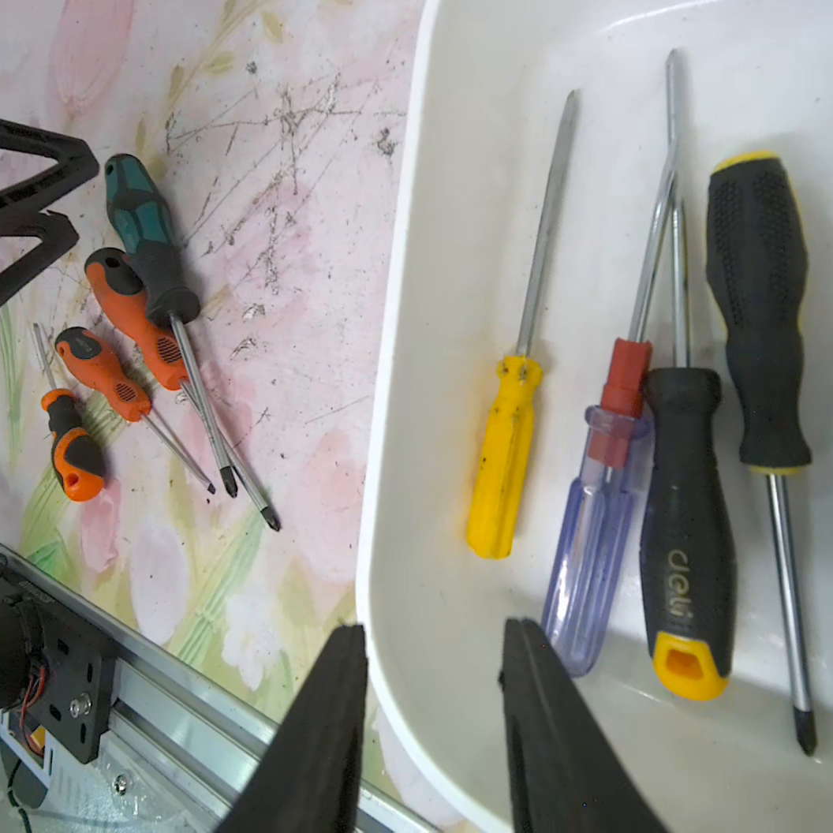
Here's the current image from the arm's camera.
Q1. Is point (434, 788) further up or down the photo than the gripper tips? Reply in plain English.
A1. Point (434, 788) is further down in the photo.

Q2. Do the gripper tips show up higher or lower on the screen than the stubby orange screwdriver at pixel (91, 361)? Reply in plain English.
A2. In the photo, the gripper tips appear lower than the stubby orange screwdriver at pixel (91, 361).

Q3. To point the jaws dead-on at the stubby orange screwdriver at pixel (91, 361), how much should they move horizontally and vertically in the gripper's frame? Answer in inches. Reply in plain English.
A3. To center the stubby orange screwdriver at pixel (91, 361) on the tool axis, the gripper moves 8.4 inches left and 2.6 inches down.

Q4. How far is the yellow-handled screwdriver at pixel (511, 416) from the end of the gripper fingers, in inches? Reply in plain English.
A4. Looks like 4.1 inches.

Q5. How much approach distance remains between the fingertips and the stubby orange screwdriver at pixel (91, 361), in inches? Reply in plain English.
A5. It's 9.0 inches.

